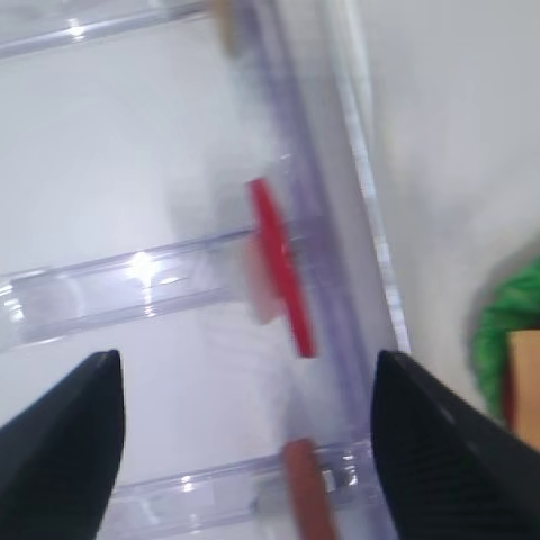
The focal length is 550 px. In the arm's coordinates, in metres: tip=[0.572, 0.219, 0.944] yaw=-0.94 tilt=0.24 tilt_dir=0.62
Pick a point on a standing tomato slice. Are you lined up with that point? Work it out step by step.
Standing tomato slice: at (279, 264)
Where the gripper would land: (242, 255)
Gap right in the image ≈ 0.015 m
Gap up in the image ≈ 0.005 m
Image right, in the arm's axes = (cos(yaw), sin(yaw)) = (cos(-0.94), sin(-0.94)) = (0.590, -0.808)
Image up, in the arm's axes = (-sin(yaw), cos(yaw)) = (0.808, 0.590)
Move = gap right × image right + gap up × image up = 0.015 × (0.590, -0.808) + 0.005 × (0.808, 0.590) = (0.013, -0.009) m
Goal = tip + move = (0.572, 0.219) + (0.013, -0.009) = (0.585, 0.210) m
Distance to move = √(0.013² + (-0.009)²) = 0.016 m
Lined up (within 0.02 m)? 0.016 < 0.02, so yes
